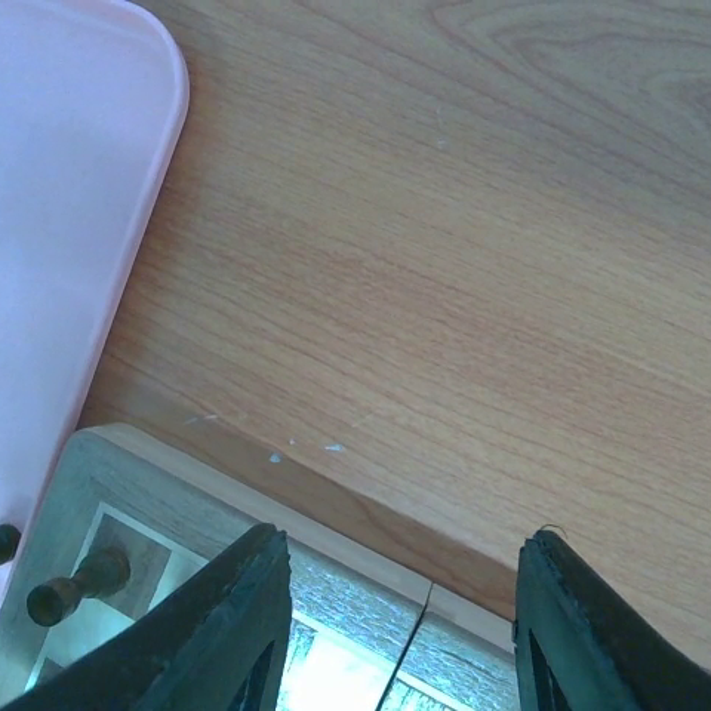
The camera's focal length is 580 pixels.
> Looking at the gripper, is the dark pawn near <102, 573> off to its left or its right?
left
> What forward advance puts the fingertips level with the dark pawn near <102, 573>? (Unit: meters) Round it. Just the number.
0.07
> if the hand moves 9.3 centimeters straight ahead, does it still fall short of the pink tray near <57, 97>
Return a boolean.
True
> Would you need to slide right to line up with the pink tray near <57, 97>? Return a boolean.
False
